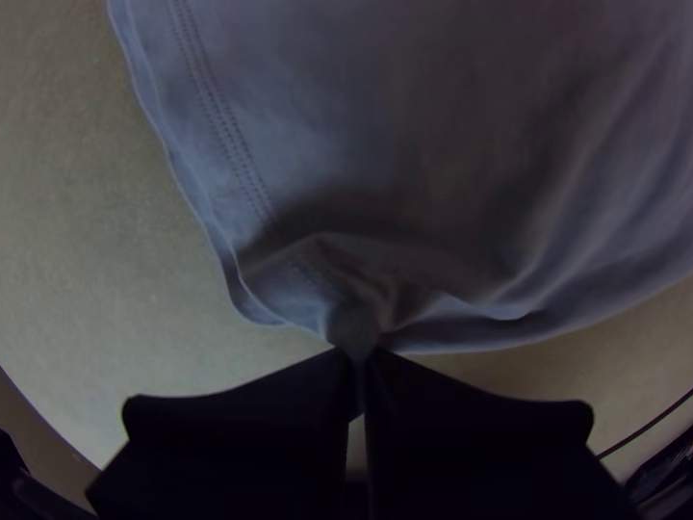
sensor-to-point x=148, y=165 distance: 9 cm
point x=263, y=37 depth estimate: 7 cm
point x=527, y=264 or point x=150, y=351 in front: Point x=527, y=264
